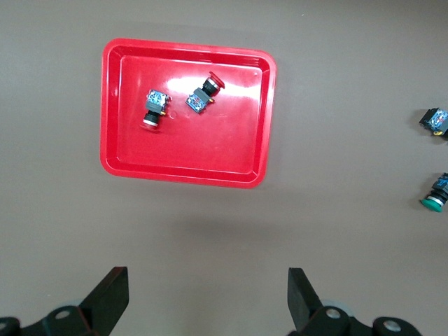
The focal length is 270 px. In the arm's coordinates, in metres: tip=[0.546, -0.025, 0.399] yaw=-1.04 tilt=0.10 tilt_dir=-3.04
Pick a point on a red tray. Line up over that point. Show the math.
Red tray: at (209, 140)
Where the gripper would land: (229, 166)
Offset right in the image ≈ -0.039 m
Offset up in the image ≈ 0.053 m
Image right, in the arm's axes = (cos(yaw), sin(yaw)) = (cos(-1.04), sin(-1.04)) = (0.506, -0.862)
Image up, in the arm's axes = (-sin(yaw), cos(yaw)) = (0.862, 0.506)
Move = offset right * image right + offset up * image up = -0.039 * (0.506, -0.862) + 0.053 * (0.862, 0.506) = (0.026, 0.060) m
New position = tip + move = (0.546, -0.025) + (0.026, 0.060) = (0.572, 0.035) m
Length of the move = sqrt(0.026^2 + 0.060^2) = 0.065 m
Lined up already (within 0.02 m)? 0.065 >= 0.02, so no
